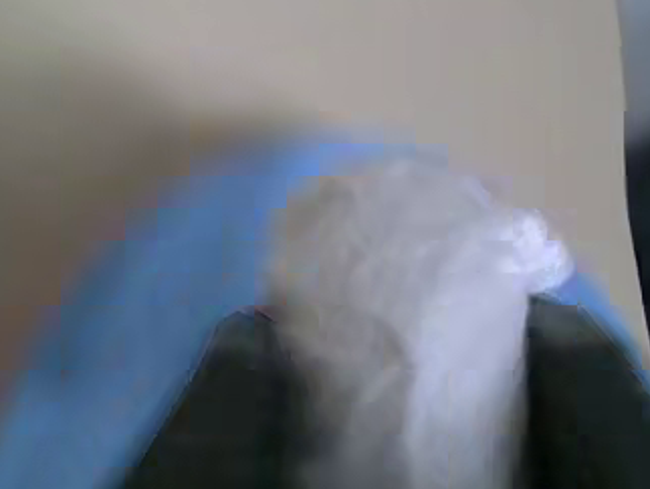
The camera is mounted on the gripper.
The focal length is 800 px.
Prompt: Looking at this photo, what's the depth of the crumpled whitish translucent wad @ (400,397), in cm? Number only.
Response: 7.0

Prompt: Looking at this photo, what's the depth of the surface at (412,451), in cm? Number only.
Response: 7.0

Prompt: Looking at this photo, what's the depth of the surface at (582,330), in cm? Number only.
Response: 8.0

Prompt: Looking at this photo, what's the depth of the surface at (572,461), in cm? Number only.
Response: 6.5

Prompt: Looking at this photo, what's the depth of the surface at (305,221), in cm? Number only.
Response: 8.5

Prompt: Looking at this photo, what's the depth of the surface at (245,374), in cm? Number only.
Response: 7.3

